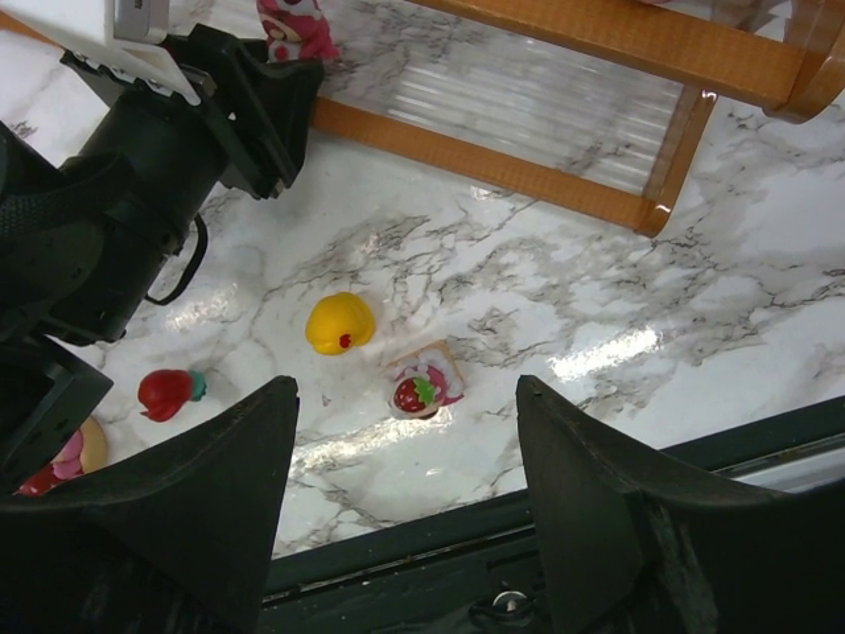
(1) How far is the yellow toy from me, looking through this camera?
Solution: Approximately 12.9in
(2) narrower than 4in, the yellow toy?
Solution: Yes
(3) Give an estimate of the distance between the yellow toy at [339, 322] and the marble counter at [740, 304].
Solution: Approximately 10.5in
